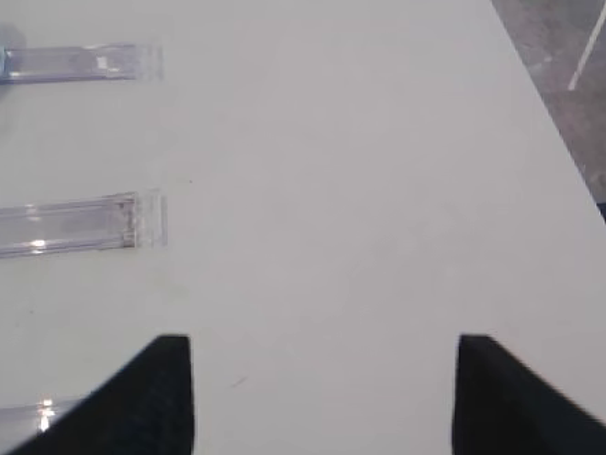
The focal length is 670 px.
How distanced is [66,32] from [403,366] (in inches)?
13.91

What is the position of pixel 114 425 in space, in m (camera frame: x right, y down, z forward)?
(-0.024, 0.025, 0.087)

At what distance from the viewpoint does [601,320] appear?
0.369 meters

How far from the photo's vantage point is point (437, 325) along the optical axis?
0.363 m

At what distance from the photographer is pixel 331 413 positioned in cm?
32.9

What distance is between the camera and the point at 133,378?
100 mm

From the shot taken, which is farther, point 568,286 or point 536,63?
point 536,63

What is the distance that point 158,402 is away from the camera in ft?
0.325

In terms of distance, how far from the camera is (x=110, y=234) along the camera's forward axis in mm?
394

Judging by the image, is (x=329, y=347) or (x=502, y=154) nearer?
(x=329, y=347)

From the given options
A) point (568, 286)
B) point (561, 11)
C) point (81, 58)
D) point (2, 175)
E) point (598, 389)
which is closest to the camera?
point (598, 389)

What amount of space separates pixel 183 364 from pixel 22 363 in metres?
0.262

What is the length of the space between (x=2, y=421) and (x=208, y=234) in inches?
5.64

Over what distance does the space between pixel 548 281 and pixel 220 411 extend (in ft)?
0.657

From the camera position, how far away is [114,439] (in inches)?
3.29

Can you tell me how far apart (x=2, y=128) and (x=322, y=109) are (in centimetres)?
20.9

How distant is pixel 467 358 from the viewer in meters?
0.108

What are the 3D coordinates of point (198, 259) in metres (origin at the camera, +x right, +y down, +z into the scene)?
(-0.060, 0.018, 0.385)

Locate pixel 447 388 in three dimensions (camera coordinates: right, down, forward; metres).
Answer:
(0.074, 0.082, 0.340)

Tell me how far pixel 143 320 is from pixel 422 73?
27.7 cm

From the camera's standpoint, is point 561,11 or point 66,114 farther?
point 561,11

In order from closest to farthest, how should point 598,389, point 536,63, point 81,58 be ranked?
point 598,389
point 81,58
point 536,63

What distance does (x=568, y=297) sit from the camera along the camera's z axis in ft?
1.240
